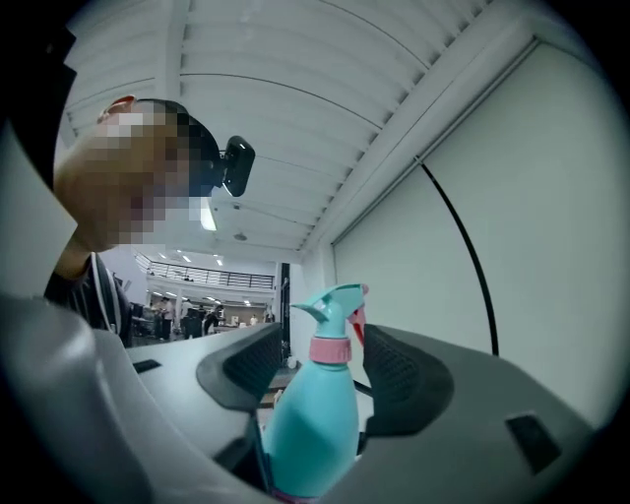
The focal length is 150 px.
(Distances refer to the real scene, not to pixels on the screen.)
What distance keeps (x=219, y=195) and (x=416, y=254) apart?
2.45 meters

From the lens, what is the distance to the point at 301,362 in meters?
2.66

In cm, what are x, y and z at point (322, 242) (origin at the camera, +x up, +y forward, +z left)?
(14.2, 257.3, -6.1)

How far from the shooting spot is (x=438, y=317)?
832 mm

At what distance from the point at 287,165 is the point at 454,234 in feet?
5.60

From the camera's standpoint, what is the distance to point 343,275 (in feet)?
7.04

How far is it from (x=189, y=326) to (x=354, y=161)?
168.64 inches

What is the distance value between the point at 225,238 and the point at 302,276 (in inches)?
73.88

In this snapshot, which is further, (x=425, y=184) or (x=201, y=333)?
(x=201, y=333)

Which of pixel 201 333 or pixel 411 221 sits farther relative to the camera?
pixel 201 333

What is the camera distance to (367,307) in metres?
1.57

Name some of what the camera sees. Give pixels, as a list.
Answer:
- pink collar [330, 349]

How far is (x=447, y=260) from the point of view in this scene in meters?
0.85

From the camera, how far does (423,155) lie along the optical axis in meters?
1.02

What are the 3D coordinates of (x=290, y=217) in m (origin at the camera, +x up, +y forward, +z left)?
(0.559, 2.389, 0.464)

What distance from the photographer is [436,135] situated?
2.805 feet

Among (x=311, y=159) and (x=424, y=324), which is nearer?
(x=424, y=324)

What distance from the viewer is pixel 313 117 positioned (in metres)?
1.06
